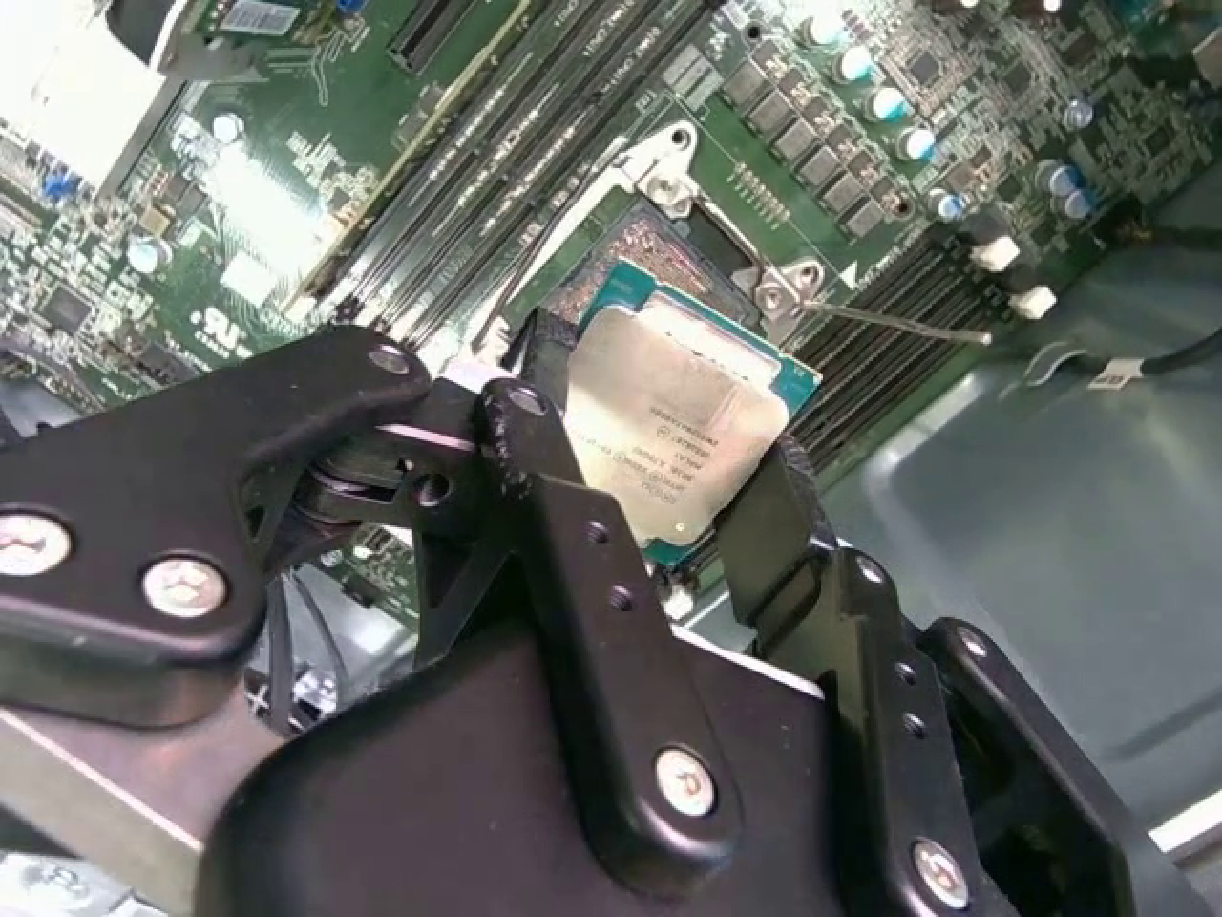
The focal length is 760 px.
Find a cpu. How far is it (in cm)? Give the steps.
Position in the image: (686, 430)
Edges: (571, 363), (751, 475)
Span in pixels = √((751 − 571)² + (475 − 363)²) = 212 px
Actual span ≈ 4.3 cm
Distance = focal length × actual span / span in pixels = 760 × 4.3 / 212 = 15.4 cm
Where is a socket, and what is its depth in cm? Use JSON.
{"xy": [657, 237], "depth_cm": 22.3}
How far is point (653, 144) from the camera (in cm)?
21.3
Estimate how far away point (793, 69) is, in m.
0.206
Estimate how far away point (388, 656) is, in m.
0.314
